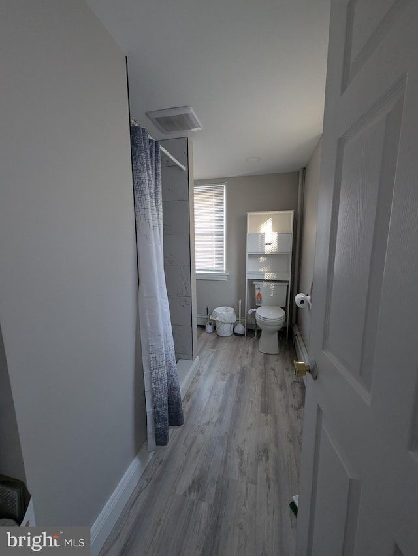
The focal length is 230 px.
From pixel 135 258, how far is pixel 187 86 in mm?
1127

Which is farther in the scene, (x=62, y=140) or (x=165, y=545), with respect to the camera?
(x=165, y=545)

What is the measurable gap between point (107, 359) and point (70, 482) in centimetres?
46

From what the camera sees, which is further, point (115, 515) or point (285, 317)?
point (285, 317)

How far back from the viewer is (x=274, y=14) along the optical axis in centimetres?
100

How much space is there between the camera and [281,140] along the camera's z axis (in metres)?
2.16

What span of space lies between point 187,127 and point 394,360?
2115 millimetres

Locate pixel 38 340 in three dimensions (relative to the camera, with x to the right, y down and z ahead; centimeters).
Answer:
(-57, 21, 76)

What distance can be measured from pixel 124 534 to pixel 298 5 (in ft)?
8.30

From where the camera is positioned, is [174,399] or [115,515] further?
[174,399]

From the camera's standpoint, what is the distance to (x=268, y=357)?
277 centimetres

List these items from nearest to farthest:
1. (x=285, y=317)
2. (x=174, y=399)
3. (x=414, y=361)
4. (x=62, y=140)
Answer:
(x=414, y=361)
(x=62, y=140)
(x=174, y=399)
(x=285, y=317)

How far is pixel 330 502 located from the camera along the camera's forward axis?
2.13 ft

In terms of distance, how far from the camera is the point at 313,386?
2.74 feet

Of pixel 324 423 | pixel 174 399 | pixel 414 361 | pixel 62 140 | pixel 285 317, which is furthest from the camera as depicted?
pixel 285 317

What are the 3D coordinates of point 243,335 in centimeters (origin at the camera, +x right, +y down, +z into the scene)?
(52, 84, 337)

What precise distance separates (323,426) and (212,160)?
268 cm

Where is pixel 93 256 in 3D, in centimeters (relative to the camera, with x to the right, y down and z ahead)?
(-50, -9, 99)

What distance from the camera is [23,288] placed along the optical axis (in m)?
0.71

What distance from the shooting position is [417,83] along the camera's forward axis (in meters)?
0.36

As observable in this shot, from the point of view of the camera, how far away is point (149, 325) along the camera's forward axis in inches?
52.9

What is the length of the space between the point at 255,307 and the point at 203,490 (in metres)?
2.39

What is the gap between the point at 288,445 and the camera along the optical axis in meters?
1.59
